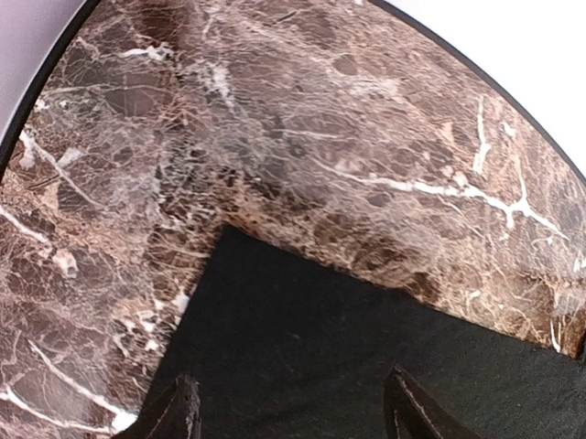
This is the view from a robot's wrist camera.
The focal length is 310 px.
> What's the camera's distance to the point at (x=231, y=347) in centimetres? A rough figure will do.
Approximately 15 centimeters
> how far away is the point at (x=295, y=150) from the camera in this shot
(in centimetres) A rough figure will do.
Approximately 17 centimeters
> The point at (x=284, y=237) is how far from the camera in centimetres? A rough figure will do.
Approximately 17 centimeters
